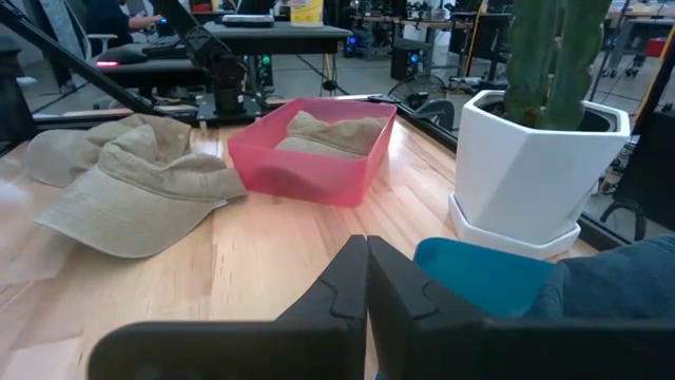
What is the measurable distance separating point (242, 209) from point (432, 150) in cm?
34.7

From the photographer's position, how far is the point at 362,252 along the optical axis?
0.296ft

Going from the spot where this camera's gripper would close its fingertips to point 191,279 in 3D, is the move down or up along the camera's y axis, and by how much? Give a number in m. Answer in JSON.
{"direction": "down", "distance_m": 0.061}

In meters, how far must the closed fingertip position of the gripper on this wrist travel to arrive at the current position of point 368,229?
0.278

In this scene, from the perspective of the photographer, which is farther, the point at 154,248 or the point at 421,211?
the point at 421,211

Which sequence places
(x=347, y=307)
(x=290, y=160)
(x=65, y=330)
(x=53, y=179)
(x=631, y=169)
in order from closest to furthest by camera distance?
(x=347, y=307) → (x=65, y=330) → (x=290, y=160) → (x=53, y=179) → (x=631, y=169)

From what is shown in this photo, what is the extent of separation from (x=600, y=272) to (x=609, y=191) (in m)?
2.563

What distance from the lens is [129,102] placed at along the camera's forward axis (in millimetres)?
654

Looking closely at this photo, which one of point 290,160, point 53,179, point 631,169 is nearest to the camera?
point 290,160

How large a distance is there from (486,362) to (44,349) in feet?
1.036

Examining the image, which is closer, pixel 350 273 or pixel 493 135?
pixel 350 273

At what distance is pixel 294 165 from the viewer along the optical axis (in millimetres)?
411

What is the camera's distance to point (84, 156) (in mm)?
459

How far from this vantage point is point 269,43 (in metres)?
1.040

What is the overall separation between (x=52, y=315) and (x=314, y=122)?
14.99 inches

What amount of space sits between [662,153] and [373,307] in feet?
7.845

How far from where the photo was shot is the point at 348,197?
420 mm

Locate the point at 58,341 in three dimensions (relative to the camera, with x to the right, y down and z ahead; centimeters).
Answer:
(-20.4, 11.0, 25.0)

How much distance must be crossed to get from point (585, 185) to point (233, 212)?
0.361 meters

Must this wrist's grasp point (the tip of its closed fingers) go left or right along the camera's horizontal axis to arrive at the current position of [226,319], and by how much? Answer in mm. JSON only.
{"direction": "left", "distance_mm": 97}

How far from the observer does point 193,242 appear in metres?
0.360

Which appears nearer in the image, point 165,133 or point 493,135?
point 493,135

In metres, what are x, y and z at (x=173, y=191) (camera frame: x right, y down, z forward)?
(-0.176, -0.001, 0.373)

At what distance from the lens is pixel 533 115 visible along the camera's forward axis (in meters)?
0.298

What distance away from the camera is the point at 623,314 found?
157 mm

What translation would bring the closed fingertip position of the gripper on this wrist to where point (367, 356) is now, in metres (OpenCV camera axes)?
(0.013, 0.097, 0.131)

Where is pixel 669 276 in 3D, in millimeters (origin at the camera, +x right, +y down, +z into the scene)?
(165, 41, 167)
